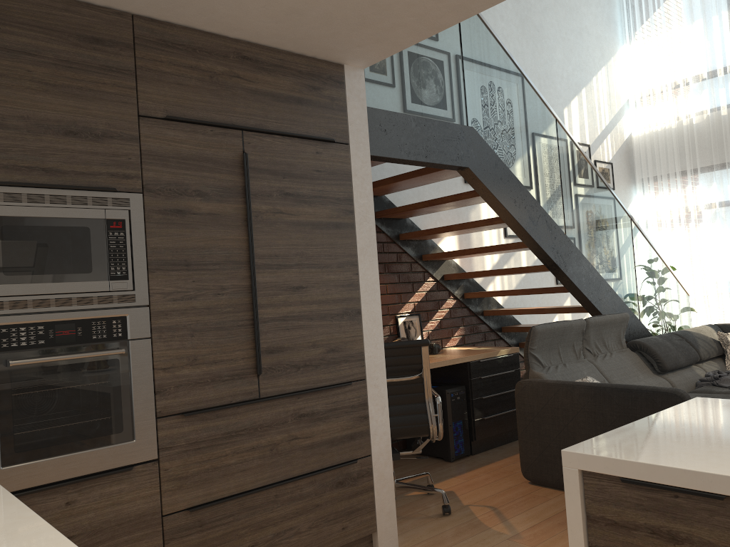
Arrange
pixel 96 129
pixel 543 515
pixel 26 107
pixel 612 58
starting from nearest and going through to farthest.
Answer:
pixel 26 107
pixel 96 129
pixel 543 515
pixel 612 58

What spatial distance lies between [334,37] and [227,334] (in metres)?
1.38

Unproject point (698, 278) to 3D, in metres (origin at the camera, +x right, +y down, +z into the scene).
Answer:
(3.87, 0.05, 7.35)

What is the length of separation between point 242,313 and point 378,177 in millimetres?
2687

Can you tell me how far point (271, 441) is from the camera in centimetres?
269

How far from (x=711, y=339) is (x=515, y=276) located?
1.77m

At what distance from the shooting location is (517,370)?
5.11 meters

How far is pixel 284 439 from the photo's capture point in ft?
8.96

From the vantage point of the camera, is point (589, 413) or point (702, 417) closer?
point (702, 417)

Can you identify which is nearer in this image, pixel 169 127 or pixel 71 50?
pixel 71 50

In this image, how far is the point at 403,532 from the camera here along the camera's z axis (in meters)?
3.32

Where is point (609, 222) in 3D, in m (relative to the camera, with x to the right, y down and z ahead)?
(1.99, -0.42, 5.15)

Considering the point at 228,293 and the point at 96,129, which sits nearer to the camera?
the point at 96,129

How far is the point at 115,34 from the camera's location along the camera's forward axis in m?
2.37

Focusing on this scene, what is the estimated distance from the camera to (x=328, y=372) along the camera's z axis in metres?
2.91

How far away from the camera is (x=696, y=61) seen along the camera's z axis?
7.28m

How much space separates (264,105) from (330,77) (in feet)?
1.42

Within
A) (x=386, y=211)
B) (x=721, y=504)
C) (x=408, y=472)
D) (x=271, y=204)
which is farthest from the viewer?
(x=386, y=211)

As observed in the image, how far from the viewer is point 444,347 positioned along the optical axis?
5451mm

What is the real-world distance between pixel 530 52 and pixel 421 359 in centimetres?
446

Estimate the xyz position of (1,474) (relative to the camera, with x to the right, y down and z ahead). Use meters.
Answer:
(-1.16, 0.65, 2.03)

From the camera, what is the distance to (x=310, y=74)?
297cm

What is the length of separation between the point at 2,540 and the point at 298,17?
212 centimetres
